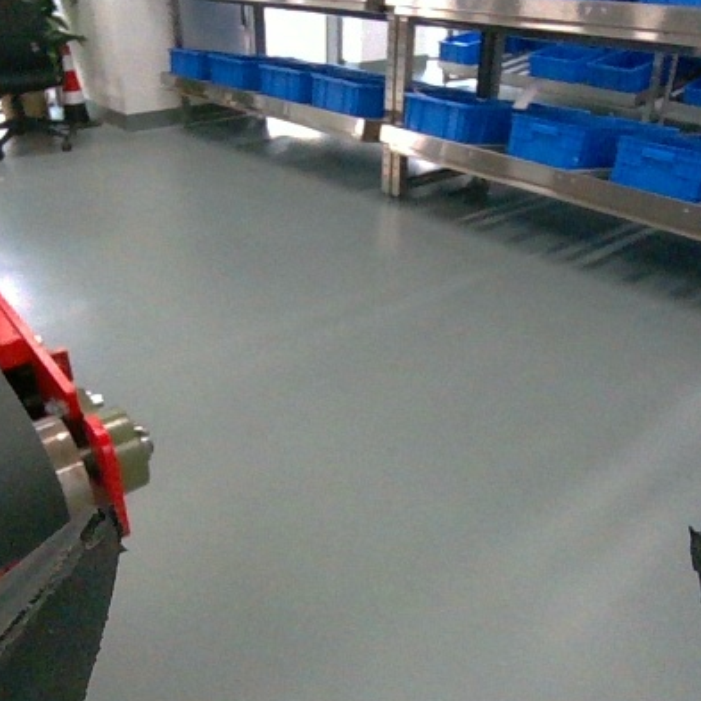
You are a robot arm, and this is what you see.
In this picture, the red end cap at pixel [115, 478] is left of the gripper or right? Tell me briefly.
=> Pretty sure it's left.
How much reach is still needed along the approach axis to get level with the red end cap at pixel [115, 478] (cm)? Tell me briefly.
=> Roughly 30.3cm.
